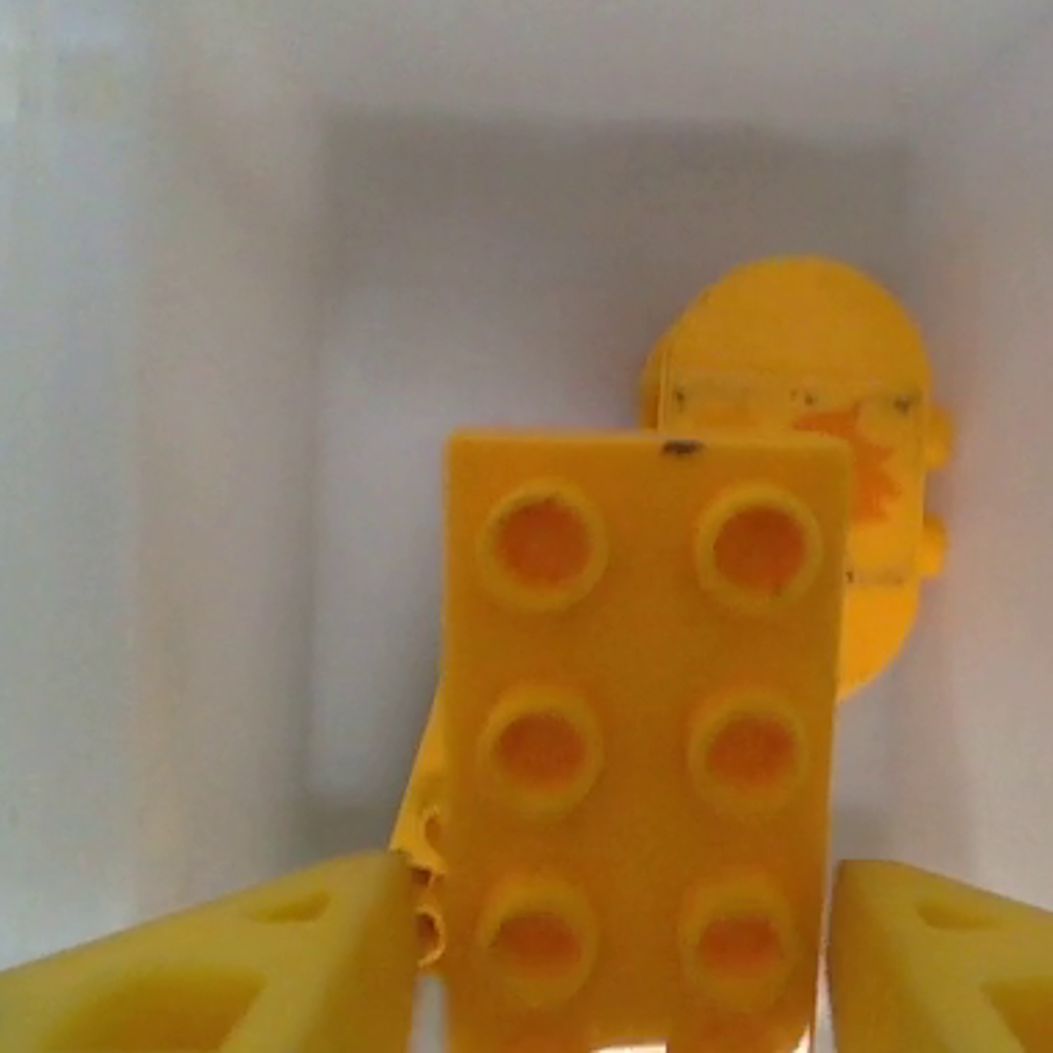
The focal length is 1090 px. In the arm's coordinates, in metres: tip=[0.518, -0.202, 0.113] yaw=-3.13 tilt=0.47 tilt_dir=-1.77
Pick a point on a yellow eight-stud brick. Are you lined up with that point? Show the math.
Yellow eight-stud brick: at (634, 786)
Going straight down, the gripper lands at: (623, 911)
Error right in the picture ≈ -0.001 m
Error up in the picture ≈ 0.013 m
Picture right, in the arm's axes = (cos(yaw), sin(yaw)) = (cos(-3.13), sin(-3.13)) = (-1.000, -0.012)
Picture up, in the arm's axes = (-sin(yaw), cos(yaw)) = (0.012, -1.000)
Move = error right × picture right + error up × picture up = -0.001 × (-1.000, -0.012) + 0.013 × (0.012, -1.000) = (0.001, -0.013) m
New position = tip + move = (0.518, -0.202) + (0.001, -0.013) = (0.519, -0.215) m
Distance to move = √(0.001² + (-0.013)²) = 0.013 m
Lined up (within 0.02 m)? 0.013 < 0.02, so yes
